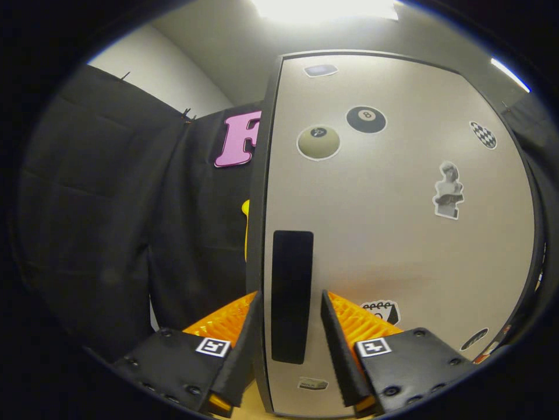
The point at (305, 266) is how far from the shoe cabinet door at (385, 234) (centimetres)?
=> around 7.5 cm
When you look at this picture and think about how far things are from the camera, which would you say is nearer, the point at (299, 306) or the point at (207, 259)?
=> the point at (299, 306)
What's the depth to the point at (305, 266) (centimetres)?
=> around 15.3 cm
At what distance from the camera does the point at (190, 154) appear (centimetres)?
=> around 90.6 cm
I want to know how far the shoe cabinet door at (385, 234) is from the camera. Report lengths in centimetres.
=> around 14.1 cm
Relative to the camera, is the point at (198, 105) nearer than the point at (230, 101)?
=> yep
